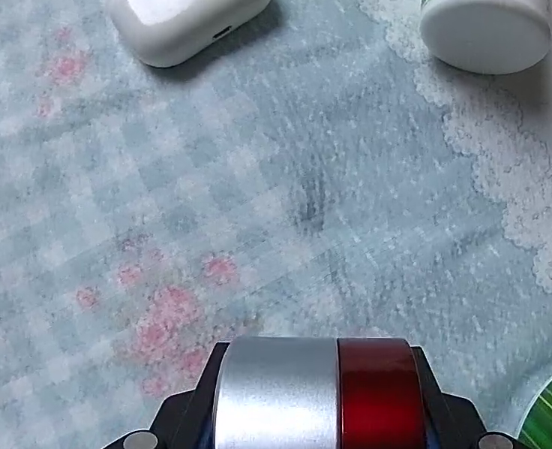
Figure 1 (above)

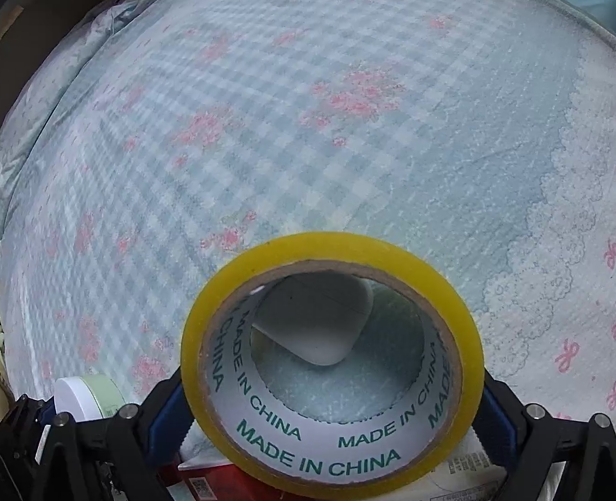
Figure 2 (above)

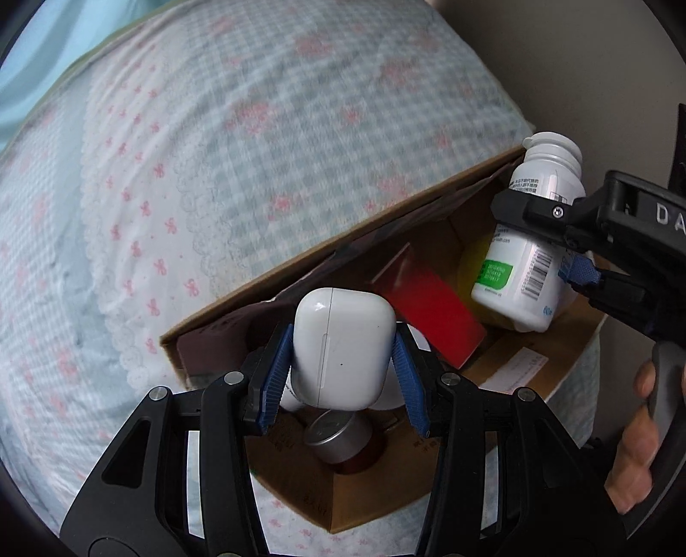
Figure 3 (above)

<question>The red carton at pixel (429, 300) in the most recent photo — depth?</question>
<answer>7.3 inches.</answer>
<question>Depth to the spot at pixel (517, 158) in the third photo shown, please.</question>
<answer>6.0 inches.</answer>
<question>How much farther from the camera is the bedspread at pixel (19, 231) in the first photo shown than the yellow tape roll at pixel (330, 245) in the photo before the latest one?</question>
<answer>3.0 inches.</answer>
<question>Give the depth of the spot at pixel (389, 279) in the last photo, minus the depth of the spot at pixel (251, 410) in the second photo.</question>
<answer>3.4 inches.</answer>
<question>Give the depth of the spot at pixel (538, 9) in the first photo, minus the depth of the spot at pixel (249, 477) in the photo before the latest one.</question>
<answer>1.5 inches.</answer>
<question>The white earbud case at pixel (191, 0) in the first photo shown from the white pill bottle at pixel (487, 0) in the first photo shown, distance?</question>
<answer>3.9 inches.</answer>
